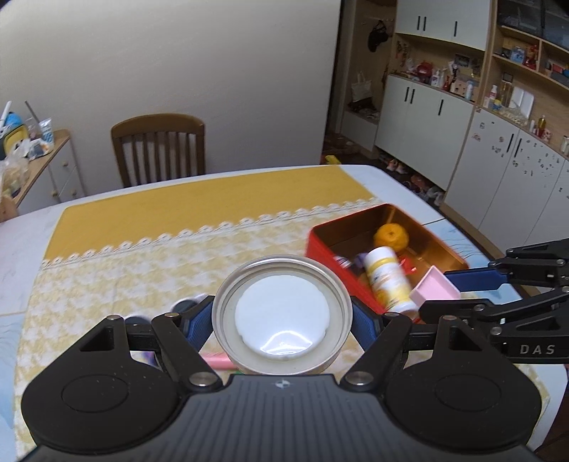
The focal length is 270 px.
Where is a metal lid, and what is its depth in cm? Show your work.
Position in the image: (281, 313)
Edges: (212, 314), (352, 314)
Size in pixels = 352 - 212 = 140 px
Real size ≈ 7.2 cm
Depth = focal length · real size / size in pixels = 270 · 7.2 / 140 = 13.9 cm
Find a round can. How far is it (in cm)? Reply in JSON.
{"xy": [320, 356], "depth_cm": 12.1}
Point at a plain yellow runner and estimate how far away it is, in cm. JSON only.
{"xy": [149, 214], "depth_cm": 45.7}
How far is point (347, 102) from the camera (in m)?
2.86
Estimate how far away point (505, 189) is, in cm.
139.6
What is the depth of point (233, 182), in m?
0.56
